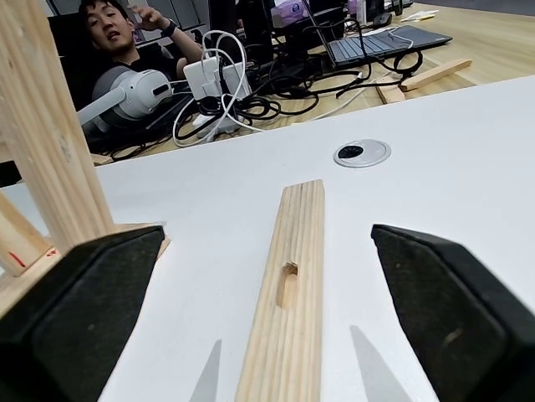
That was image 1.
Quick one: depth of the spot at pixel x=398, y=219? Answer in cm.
Around 19.3 cm

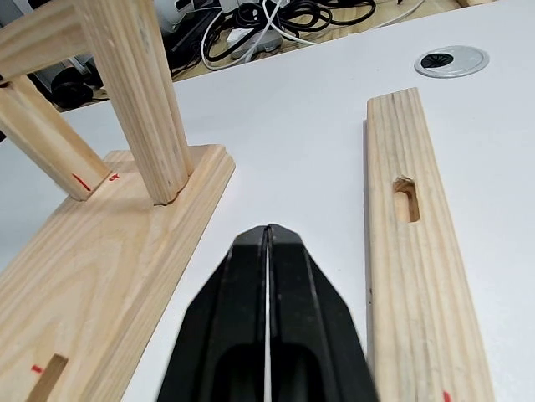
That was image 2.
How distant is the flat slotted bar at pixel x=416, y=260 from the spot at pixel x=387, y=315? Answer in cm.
Around 2.9 cm

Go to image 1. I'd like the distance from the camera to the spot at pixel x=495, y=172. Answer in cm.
Around 20.4 cm

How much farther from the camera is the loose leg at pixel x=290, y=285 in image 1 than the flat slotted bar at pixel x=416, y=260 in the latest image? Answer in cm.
4.2 cm

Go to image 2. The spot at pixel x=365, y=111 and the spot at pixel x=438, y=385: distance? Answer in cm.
Around 20.5 cm

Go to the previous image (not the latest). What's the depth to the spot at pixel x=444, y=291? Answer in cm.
Around 6.1 cm

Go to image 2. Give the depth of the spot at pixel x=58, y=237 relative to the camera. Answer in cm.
Around 19.5 cm

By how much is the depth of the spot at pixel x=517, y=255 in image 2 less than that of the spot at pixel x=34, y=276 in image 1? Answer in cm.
9.7 cm

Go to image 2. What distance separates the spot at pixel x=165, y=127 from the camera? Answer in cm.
Around 15.6 cm

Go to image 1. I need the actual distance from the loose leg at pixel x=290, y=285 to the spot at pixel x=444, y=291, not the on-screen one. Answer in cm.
Around 10.3 cm

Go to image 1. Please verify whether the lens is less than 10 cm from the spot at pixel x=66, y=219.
No

